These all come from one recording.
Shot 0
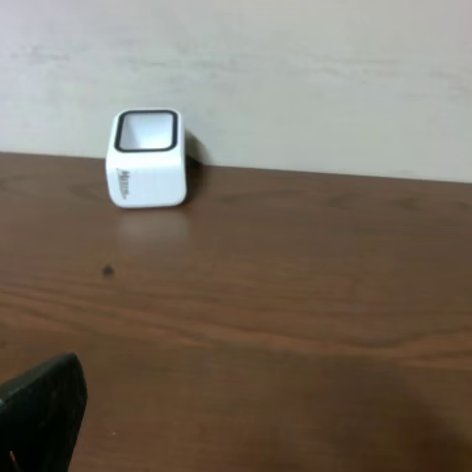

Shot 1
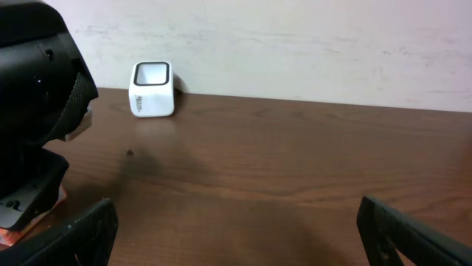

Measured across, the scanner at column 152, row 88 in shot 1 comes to 0.088 m.
